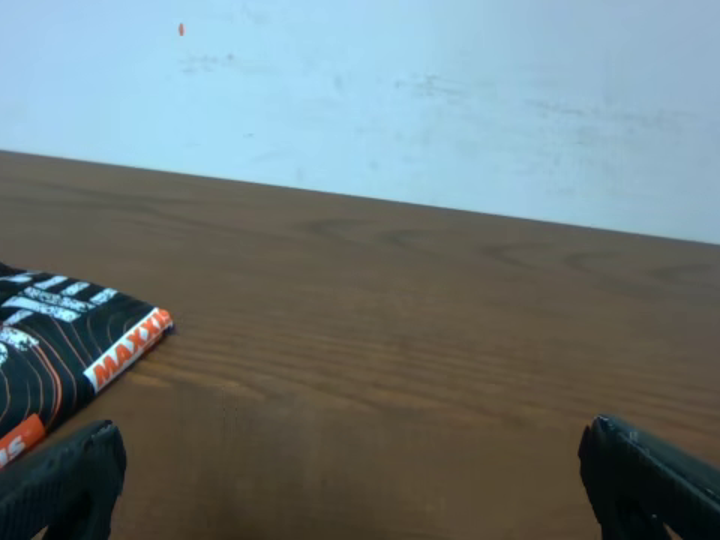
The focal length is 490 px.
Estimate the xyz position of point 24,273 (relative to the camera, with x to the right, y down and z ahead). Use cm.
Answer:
(-25.1, 0.3, 35.9)

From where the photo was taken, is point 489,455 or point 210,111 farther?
point 210,111

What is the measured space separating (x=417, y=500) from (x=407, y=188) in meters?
0.405

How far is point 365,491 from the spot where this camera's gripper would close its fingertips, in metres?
0.197

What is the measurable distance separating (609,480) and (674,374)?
1.240 ft

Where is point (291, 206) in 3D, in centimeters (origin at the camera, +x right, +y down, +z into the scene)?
(-7.9, -7.4, 56.6)

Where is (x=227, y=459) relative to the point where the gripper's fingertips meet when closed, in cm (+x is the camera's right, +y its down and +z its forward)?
(-7.4, 7.4, 18.0)

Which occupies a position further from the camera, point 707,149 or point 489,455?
point 707,149

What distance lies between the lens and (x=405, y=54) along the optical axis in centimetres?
52.5

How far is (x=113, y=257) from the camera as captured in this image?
0.431m

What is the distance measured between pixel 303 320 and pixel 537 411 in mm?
186

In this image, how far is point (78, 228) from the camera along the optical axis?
1.518 ft

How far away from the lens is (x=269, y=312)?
1.293 ft

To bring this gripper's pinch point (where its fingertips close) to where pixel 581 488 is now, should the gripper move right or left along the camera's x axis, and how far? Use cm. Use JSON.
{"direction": "right", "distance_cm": 13.5}

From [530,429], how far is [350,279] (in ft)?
0.660

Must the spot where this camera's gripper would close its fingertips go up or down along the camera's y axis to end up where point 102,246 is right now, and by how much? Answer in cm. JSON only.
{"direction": "up", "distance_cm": 5.5}

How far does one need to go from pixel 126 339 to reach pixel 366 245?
0.261 m

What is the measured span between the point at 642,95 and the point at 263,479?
0.554 m

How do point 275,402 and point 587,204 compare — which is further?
point 587,204

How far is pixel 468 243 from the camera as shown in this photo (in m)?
0.543

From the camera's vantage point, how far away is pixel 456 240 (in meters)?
0.546

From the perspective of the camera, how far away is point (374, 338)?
384mm

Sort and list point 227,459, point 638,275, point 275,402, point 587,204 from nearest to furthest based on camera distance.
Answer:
point 227,459
point 275,402
point 638,275
point 587,204

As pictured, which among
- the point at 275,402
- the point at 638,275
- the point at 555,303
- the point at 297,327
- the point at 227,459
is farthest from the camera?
the point at 638,275

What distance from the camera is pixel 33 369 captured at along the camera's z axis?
26.8 centimetres

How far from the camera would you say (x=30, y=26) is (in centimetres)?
51.9

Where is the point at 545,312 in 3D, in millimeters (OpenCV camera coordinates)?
(170, 39, 448)
